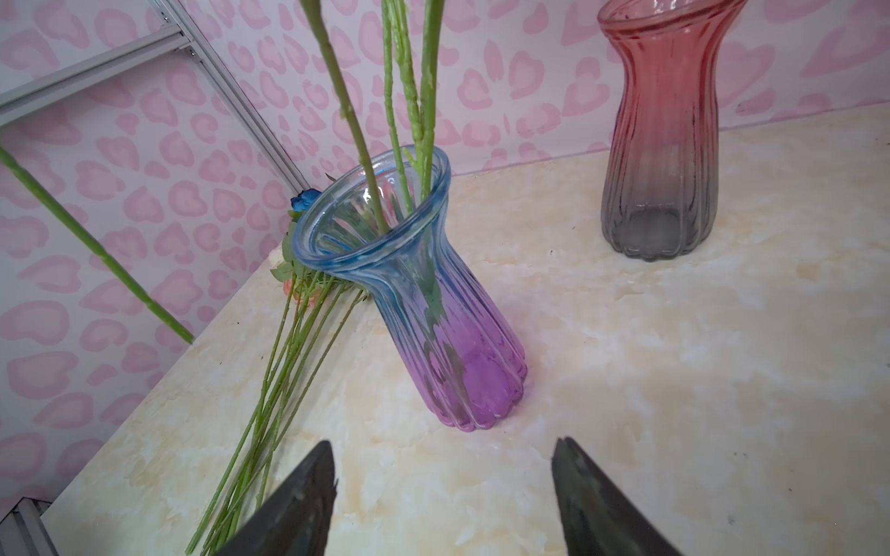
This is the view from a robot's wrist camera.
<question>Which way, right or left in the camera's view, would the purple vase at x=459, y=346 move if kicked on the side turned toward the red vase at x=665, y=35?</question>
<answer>Left</answer>
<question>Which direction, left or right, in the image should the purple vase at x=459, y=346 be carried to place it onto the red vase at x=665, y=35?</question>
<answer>Right</answer>
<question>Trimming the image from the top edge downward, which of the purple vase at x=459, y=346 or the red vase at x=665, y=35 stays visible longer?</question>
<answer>The purple vase</answer>
